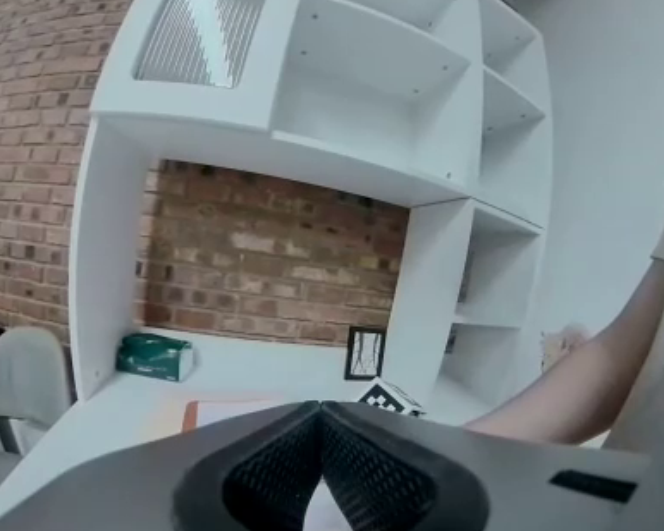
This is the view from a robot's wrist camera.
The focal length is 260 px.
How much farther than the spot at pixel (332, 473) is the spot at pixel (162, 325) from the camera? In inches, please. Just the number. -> 21.6
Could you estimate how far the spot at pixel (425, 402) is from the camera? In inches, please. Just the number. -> 21.0
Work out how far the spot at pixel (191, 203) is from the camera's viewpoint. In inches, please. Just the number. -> 24.9
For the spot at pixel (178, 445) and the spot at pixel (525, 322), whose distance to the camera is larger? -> spot at pixel (525, 322)
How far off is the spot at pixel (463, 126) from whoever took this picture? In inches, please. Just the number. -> 20.2
